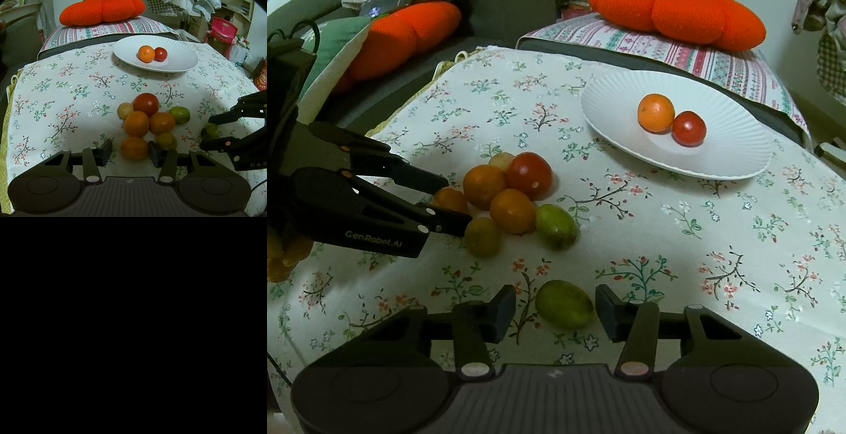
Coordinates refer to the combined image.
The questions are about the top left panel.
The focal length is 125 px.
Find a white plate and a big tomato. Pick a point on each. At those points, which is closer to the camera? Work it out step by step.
White plate: at (126, 49), depth ≈ 28.9 cm
Big tomato: at (146, 104), depth ≈ 17.6 cm
Comparison: 17.6 < 28.9
Answer: big tomato
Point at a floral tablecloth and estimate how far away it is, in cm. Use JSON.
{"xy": [66, 93], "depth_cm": 22.4}
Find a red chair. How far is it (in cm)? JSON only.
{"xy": [221, 33], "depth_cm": 80.0}
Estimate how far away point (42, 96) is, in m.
0.216
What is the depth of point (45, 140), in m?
0.162
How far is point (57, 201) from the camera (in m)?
0.037
